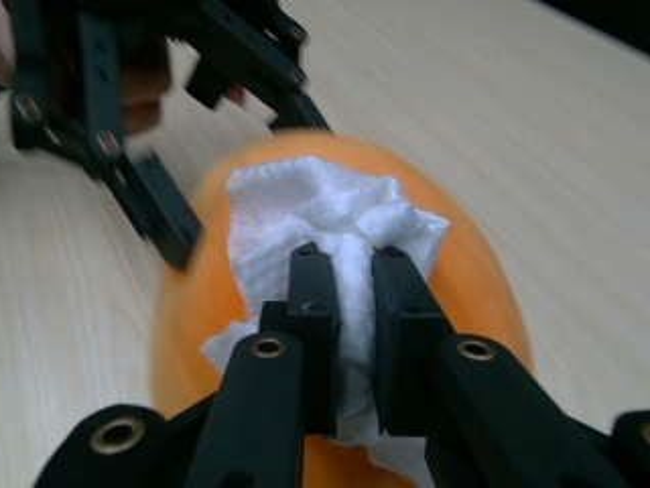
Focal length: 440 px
From the camera, how far is the surface at (590, 413) (m)? It's roughly 0.210m from the lens.
Find the distance between the surface at (419, 334) and the camera. [m] The depth is 0.075m.
The surface at (261, 255) closer than the surface at (529, 316)? (Y/N) Y
What's the distance to the surface at (610, 369) from the camera position (m)? Estimated at 0.226m.
